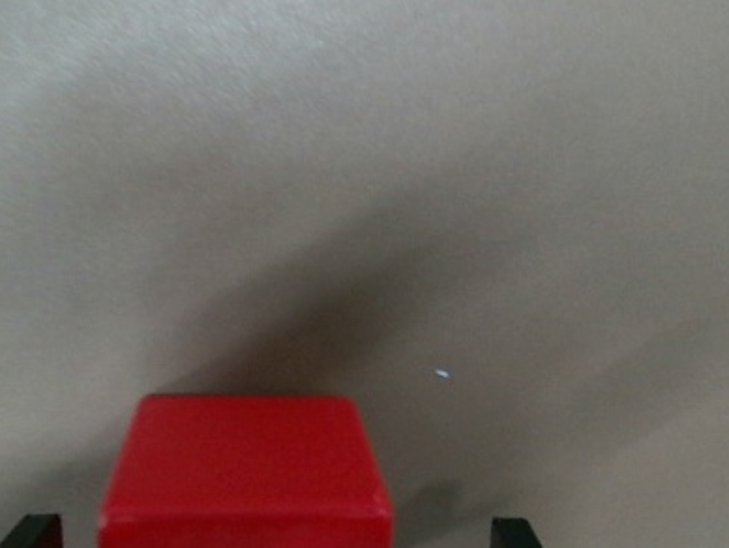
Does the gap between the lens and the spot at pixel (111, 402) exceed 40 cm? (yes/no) no
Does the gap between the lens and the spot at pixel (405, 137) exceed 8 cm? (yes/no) yes
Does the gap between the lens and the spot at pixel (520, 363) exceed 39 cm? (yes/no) no
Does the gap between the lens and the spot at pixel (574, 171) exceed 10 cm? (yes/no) yes
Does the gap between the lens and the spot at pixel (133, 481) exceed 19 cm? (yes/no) no
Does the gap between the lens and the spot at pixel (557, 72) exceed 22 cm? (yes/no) no
